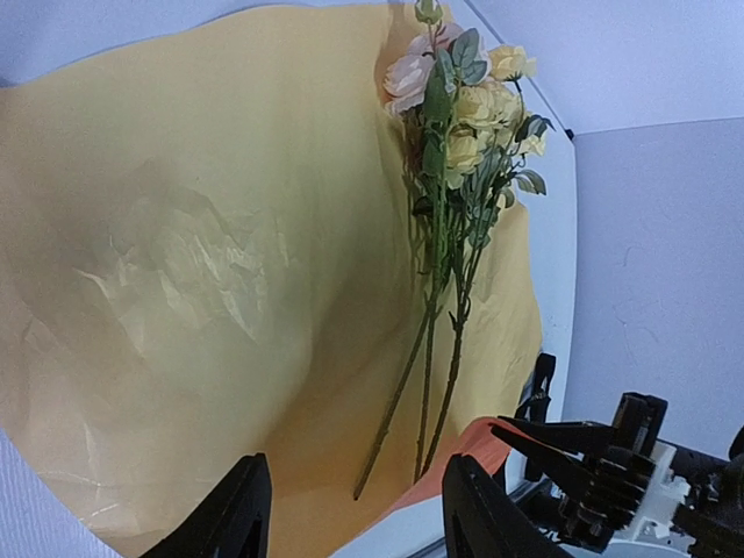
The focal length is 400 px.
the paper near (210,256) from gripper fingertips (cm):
17
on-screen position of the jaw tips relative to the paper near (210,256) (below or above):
below
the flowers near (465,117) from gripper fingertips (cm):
31
